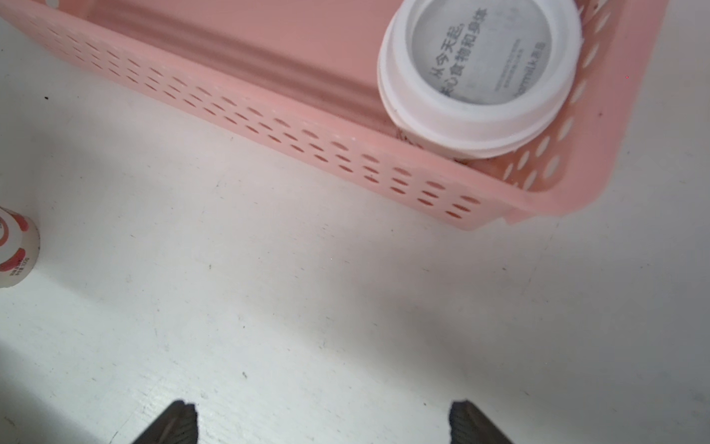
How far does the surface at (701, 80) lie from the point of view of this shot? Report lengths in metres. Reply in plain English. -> The depth is 0.210 metres.
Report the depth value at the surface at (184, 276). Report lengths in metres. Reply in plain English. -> Looks like 0.194 metres.
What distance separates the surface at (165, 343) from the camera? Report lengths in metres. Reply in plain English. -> The surface at (165, 343) sits about 0.187 metres away.
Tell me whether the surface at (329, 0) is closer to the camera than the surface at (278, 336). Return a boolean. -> false
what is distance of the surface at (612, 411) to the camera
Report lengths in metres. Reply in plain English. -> Roughly 0.178 metres from the viewpoint.
